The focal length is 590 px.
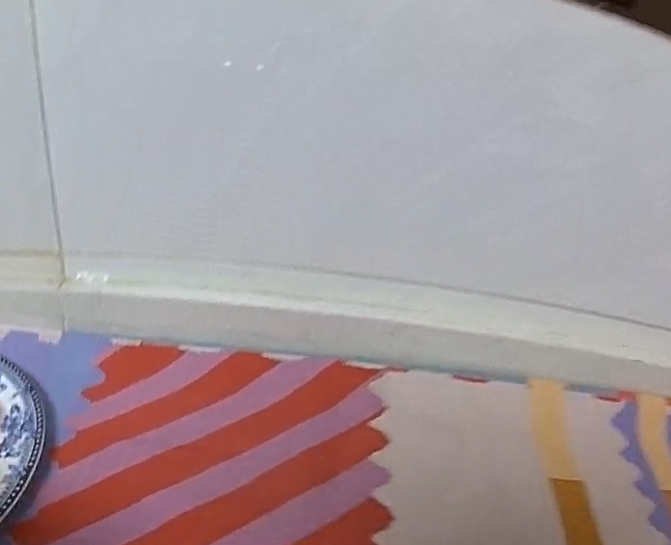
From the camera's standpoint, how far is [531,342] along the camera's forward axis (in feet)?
1.206

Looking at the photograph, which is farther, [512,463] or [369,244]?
[369,244]

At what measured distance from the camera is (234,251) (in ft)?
1.187

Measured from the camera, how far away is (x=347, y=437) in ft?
1.055

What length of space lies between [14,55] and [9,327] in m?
0.184

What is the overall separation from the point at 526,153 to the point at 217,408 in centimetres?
23.5

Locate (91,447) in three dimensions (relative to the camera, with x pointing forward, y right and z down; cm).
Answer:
(28.6, -12.9, 9.1)

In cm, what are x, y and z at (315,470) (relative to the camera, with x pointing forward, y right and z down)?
(29.5, -0.8, 10.1)

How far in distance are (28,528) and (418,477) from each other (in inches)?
7.92

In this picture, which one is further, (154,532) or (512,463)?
(512,463)

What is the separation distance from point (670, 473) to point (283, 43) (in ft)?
1.130

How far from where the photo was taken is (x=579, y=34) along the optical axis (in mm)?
300

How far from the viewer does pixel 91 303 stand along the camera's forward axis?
0.358m

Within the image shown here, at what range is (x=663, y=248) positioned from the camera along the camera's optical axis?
35.2 cm

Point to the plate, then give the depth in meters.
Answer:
(23,460), 0.253 meters

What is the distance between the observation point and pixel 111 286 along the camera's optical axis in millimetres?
361

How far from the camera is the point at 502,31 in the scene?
302 mm

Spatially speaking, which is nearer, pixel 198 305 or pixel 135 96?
pixel 135 96
